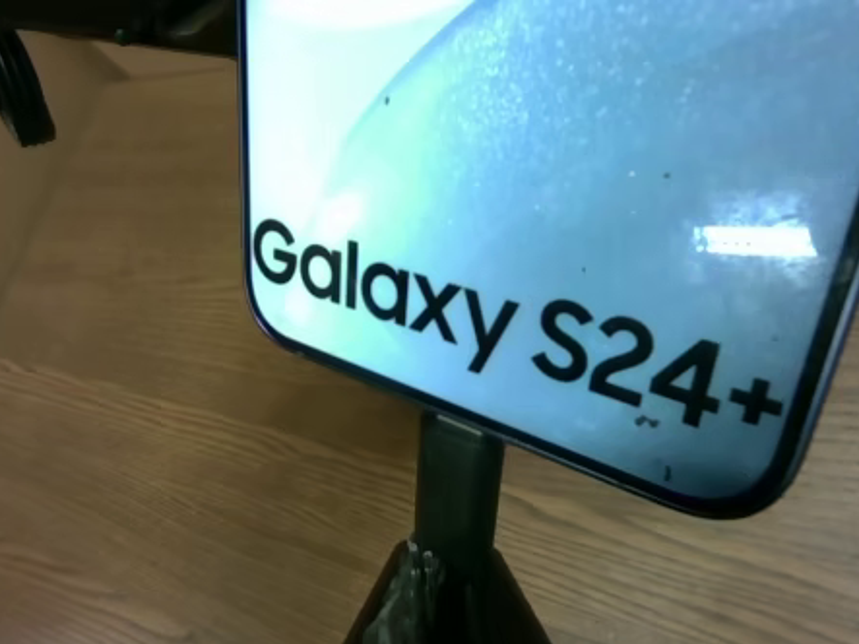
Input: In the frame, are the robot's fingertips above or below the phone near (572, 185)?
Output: below
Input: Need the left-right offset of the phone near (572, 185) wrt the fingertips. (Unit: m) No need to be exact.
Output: right 0.01 m
